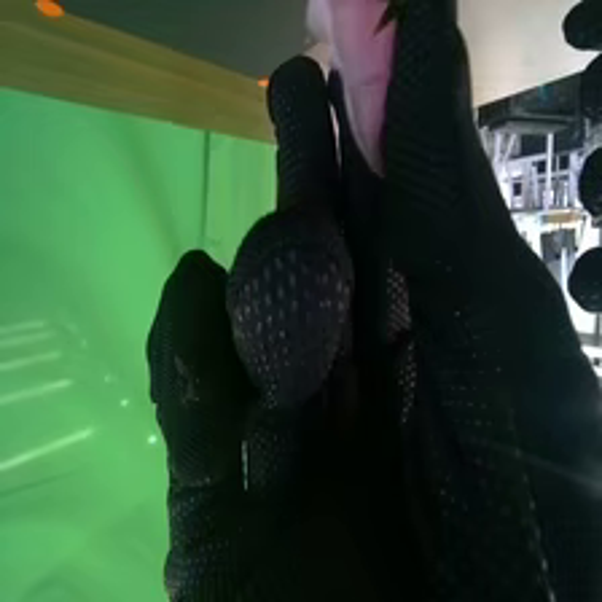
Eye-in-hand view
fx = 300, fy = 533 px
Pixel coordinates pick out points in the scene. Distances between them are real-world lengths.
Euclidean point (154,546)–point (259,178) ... 0.836 metres
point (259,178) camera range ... 1.233 metres
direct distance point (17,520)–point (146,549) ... 0.344 metres
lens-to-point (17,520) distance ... 0.744 metres
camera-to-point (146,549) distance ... 0.985 metres
